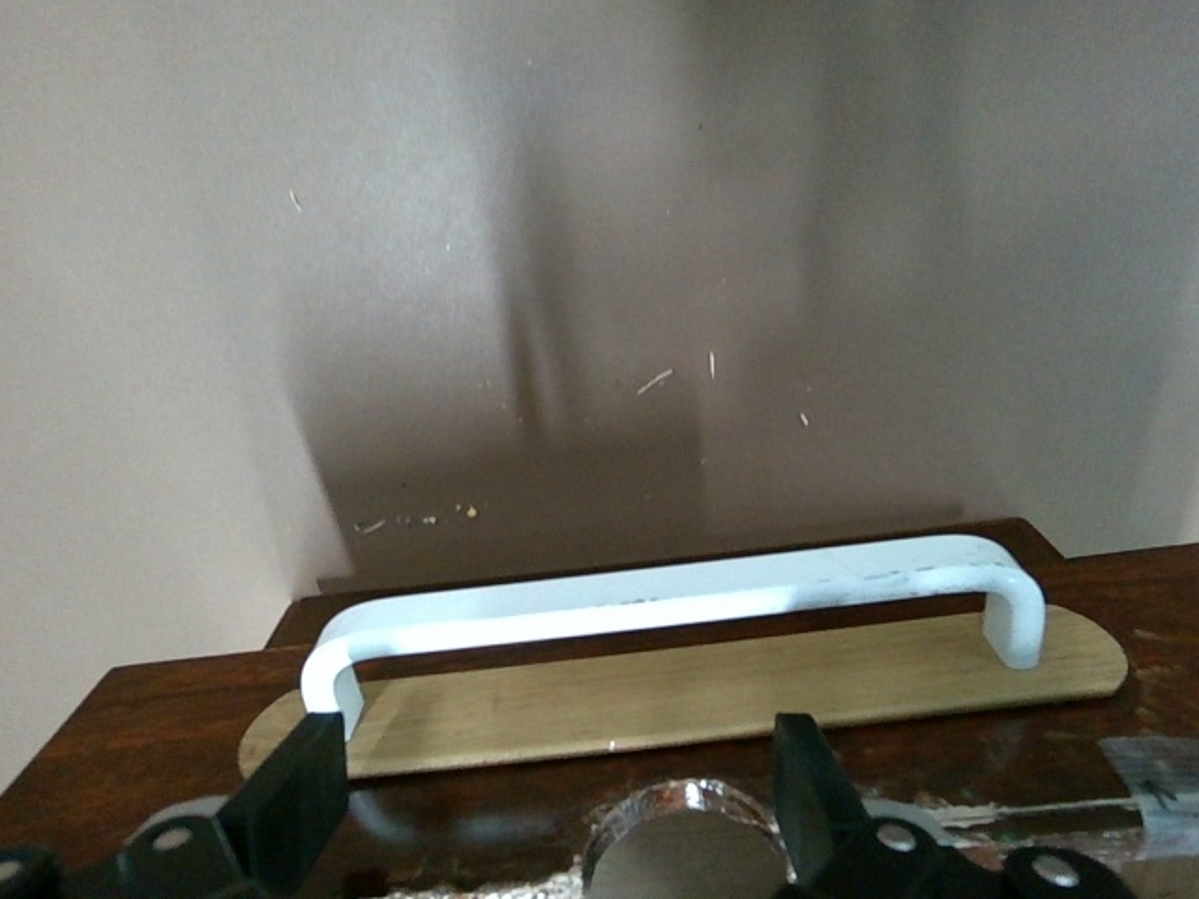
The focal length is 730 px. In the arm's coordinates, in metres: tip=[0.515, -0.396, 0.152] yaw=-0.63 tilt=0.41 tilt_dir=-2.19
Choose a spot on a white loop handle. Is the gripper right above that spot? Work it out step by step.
White loop handle: at (673, 609)
Spot straight below the gripper: (576, 425)
Offset right in the picture ≈ 0.026 m
Offset up in the picture ≈ 0.029 m, ignoring height (the point only appears below the landing spot because of the viewpoint)
Picture right, in the arm's axes = (cos(yaw), sin(yaw)) = (cos(-0.63), sin(-0.63)) = (0.808, -0.589)
Picture up, in the arm's axes = (-sin(yaw), cos(yaw)) = (0.589, 0.808)
Move = offset right × picture right + offset up × picture up = 0.026 × (0.808, -0.589) + 0.029 × (0.589, 0.808) = (0.038, 0.008) m
New position = tip + move = (0.515, -0.396) + (0.038, 0.008) = (0.553, -0.388) m
Distance to move = √(0.038² + 0.008²) = 0.039 m
Lined up (within 0.02 m)? 0.039 ≥ 0.02, so no
